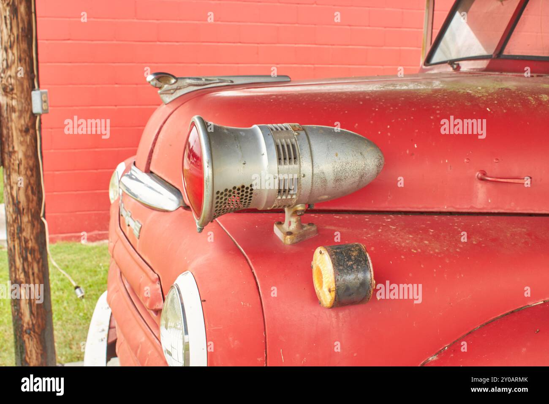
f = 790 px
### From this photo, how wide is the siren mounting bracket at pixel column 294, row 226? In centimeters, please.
7.7 centimeters

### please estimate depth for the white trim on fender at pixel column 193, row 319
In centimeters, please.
138.9 centimeters

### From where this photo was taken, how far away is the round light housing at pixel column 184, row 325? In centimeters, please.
139.0 centimeters

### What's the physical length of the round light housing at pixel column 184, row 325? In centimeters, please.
16.4 centimeters

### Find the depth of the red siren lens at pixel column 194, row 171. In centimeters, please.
139.7 centimeters

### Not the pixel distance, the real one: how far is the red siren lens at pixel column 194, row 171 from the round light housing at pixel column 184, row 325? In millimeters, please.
270 millimeters

